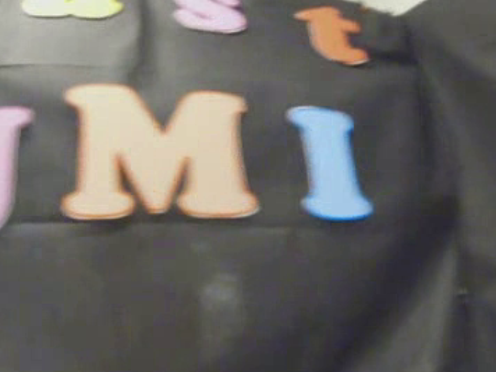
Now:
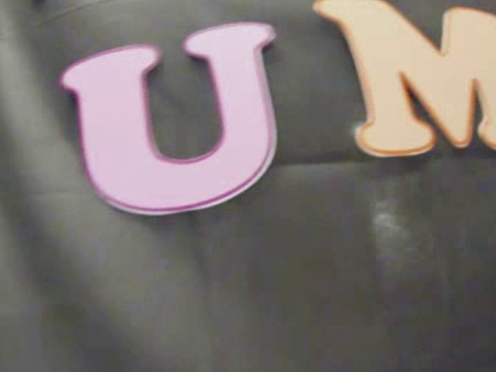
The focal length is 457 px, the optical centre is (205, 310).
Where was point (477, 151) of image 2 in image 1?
[175, 216]
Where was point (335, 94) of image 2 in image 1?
[65, 167]
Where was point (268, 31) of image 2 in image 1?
[28, 114]
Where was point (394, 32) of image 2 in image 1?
[126, 117]
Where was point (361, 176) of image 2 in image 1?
[74, 233]
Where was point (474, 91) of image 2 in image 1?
[183, 166]
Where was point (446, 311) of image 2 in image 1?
[126, 340]
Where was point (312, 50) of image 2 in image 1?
[59, 130]
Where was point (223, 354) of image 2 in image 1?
out of view
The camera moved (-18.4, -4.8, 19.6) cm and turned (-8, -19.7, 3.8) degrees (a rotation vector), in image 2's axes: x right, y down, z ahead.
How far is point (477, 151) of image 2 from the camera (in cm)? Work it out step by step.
Same point in image 1: (175, 216)
Lens distortion: too large to triangulate
Depth: about 50.9 cm
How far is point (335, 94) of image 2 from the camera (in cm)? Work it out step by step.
Same point in image 1: (65, 167)
Lens distortion: too large to triangulate
Depth: about 52.7 cm
